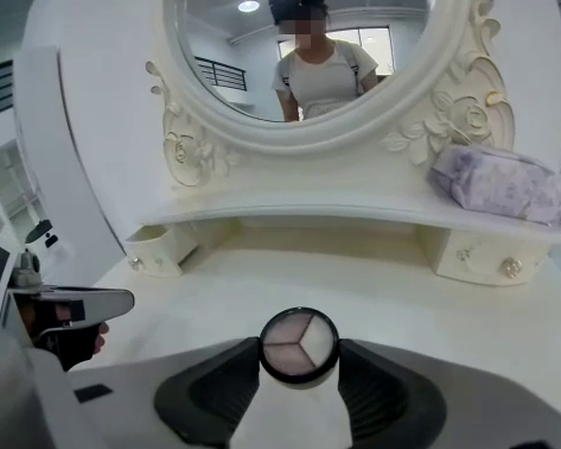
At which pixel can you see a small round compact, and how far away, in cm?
(299, 345), 8.9 cm

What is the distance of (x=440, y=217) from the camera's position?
0.135 metres

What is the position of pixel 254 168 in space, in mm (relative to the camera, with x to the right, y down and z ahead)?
(-49, -104, 330)

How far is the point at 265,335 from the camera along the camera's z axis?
0.313ft

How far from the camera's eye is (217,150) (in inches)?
13.47

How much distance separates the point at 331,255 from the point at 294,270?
0.059m

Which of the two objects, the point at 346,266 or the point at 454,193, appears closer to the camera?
the point at 454,193

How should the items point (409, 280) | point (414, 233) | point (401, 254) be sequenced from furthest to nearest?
point (414, 233)
point (401, 254)
point (409, 280)

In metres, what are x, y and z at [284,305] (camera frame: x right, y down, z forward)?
(0.003, 0.093, 0.192)

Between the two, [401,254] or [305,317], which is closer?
[305,317]

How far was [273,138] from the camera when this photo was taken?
0.907 ft

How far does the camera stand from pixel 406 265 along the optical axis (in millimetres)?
200

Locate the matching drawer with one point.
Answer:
(485, 259)

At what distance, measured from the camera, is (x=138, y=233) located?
34.0 centimetres

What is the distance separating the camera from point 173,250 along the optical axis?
0.287 metres

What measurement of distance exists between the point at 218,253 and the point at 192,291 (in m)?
0.092

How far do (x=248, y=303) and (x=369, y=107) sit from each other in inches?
11.72

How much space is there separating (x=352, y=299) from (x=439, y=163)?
21.6 centimetres

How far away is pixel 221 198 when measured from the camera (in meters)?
0.307
